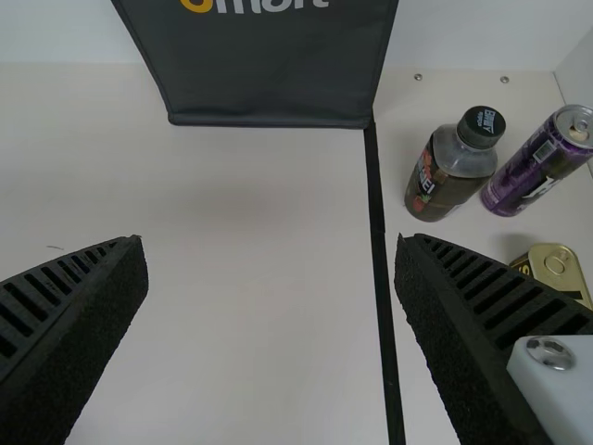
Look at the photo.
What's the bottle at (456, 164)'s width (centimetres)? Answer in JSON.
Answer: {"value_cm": 7.6}
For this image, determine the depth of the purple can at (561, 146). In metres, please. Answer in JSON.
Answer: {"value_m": 0.361}
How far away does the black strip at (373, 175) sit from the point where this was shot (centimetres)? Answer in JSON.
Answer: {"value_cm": 51.2}
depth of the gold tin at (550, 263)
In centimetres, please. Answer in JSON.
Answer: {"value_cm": 40.4}
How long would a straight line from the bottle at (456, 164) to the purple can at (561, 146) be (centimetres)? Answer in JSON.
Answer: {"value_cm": 10.3}
